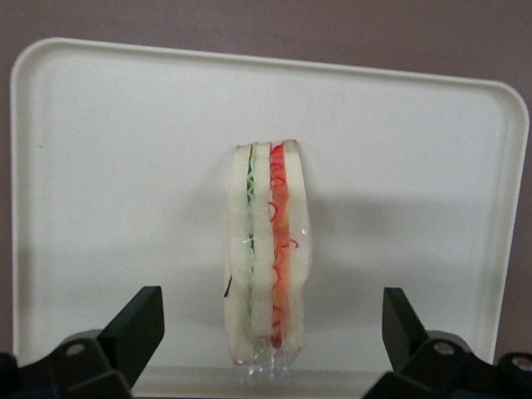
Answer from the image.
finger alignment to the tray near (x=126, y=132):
left: 0.118 m, then up: 0.063 m
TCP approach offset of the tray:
0.124 m
